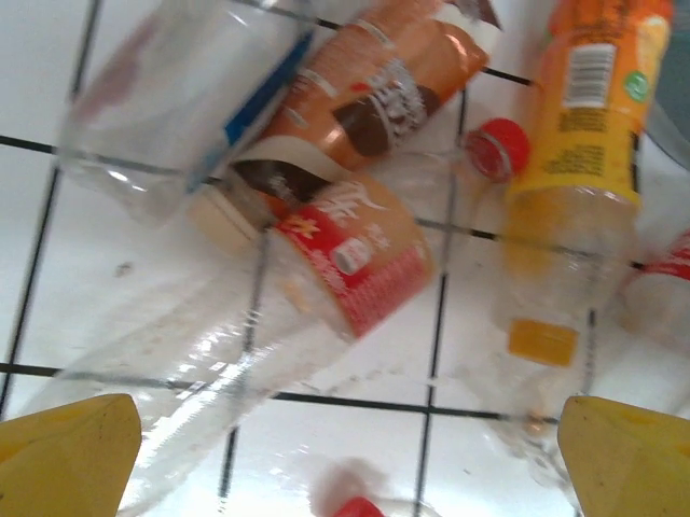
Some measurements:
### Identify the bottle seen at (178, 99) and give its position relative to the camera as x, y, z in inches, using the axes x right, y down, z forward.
[-2.6, -2.6, 6.8]

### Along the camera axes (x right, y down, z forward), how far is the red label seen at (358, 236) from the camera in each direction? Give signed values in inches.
[0.2, -0.4, 6.4]

